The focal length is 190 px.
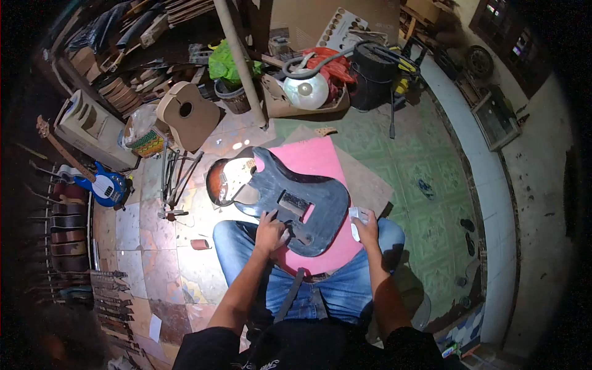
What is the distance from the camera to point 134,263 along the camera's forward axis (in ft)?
3.424

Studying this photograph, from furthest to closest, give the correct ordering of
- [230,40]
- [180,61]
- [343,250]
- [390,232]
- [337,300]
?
[180,61], [230,40], [343,250], [390,232], [337,300]

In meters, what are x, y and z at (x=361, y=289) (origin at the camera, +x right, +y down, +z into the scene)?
(0.219, 0.289, 0.487)

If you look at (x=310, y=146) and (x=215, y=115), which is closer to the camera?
(x=310, y=146)

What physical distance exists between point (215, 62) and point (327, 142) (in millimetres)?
850

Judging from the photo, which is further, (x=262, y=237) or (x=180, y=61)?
(x=180, y=61)

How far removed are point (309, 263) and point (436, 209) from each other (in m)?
1.087

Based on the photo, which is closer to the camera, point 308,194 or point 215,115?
point 308,194

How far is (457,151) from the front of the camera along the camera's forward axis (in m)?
1.107

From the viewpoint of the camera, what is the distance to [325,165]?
0.759 metres

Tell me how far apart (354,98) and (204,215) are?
1342 millimetres

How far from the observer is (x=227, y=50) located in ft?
3.028

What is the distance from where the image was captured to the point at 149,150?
1172 millimetres

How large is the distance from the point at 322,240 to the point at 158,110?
1094 mm

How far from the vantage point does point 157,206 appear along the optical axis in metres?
1.158

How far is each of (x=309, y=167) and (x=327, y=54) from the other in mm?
944

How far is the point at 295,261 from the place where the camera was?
67.4 centimetres

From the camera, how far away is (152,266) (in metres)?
1.033

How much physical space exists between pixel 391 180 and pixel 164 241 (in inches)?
63.60

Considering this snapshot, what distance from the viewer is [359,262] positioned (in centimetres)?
57.1

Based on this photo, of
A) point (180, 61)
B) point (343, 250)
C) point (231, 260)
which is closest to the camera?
point (231, 260)

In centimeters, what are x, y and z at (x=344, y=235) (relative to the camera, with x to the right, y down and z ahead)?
(20.6, 15.6, 67.1)

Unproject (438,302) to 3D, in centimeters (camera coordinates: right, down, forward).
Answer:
(108.6, 79.4, 87.9)
